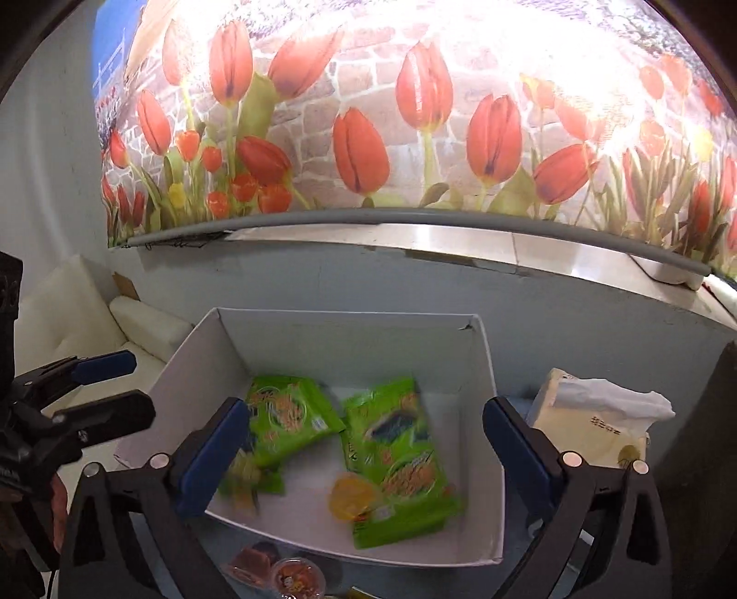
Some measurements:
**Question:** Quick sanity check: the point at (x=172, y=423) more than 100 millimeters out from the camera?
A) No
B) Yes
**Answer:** B) Yes

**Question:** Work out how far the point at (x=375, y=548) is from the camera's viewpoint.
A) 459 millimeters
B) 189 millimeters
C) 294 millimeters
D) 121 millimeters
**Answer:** B) 189 millimeters

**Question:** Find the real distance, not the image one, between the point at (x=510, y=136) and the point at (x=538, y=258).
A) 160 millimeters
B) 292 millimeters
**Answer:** A) 160 millimeters

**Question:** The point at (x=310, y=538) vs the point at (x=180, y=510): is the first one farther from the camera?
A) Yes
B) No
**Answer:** A) Yes

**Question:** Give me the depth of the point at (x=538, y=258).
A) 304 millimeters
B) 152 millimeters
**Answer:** A) 304 millimeters

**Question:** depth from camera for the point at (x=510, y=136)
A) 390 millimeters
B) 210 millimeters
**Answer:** B) 210 millimeters

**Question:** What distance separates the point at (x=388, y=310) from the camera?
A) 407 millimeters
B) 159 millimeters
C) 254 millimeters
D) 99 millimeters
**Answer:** A) 407 millimeters

